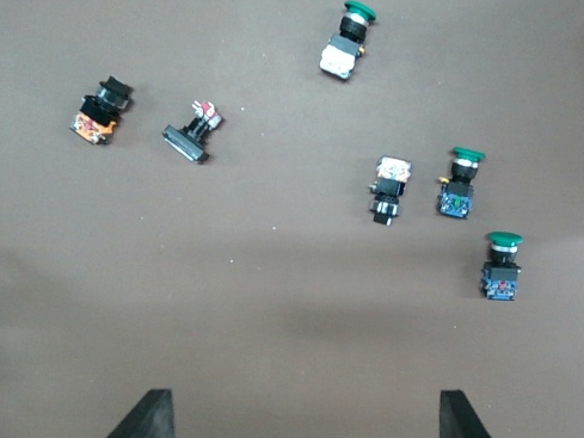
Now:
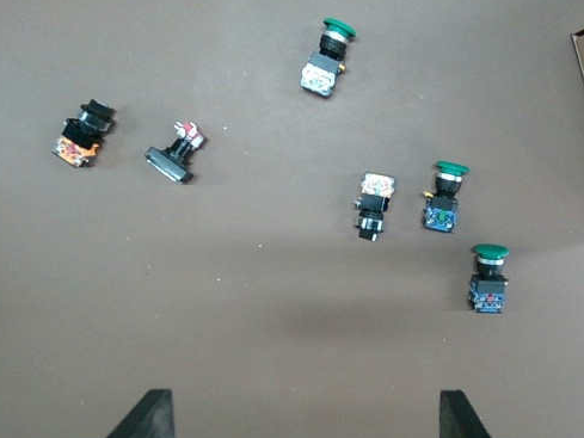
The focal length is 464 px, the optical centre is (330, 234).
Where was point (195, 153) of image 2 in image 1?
[212, 133]
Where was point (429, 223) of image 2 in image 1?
[444, 209]
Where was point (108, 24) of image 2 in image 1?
[128, 1]
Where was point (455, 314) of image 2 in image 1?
[467, 301]
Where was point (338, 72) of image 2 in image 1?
[358, 55]
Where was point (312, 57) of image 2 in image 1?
[332, 39]
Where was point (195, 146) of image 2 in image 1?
[212, 126]
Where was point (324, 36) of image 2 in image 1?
[345, 18]
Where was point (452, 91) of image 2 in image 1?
[470, 77]
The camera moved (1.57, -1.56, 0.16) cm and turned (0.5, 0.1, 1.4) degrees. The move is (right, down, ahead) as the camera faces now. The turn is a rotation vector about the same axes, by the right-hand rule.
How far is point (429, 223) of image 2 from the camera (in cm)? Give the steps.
In image 1: (444, 209)
Lens distortion: small
Corrected for the turn = (444, 209) rotated by (-0.5, -0.1, -1.4) degrees = (442, 210)
Disparity in x = 442 - 429 = 13 px
Pixels from centre = 442 - 330 = 112 px
Depth = (focal length * move right - pixels from centre * move ahead) / disparity = (464 * 1.57 - 112 * 0.16) / 13 = (728.48 - 17.92) / 13 = 710.56 / 13 = 54.7 cm
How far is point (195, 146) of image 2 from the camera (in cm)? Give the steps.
In image 1: (212, 126)
Lens distortion: small
Corrected for the turn = (212, 126) rotated by (-0.5, -0.1, -1.4) degrees = (209, 133)
Disparity in x = 209 - 195 = 14 px
Pixels from centre = 209 - 330 = -121 px
Depth = (focal length * move right - pixels from centre * move ahead) / disparity = (464 * 1.57 - (-121) * 0.16) / 14 = (728.48 - (-19.36)) / 14 = 747.84 / 14 = 53.4 cm
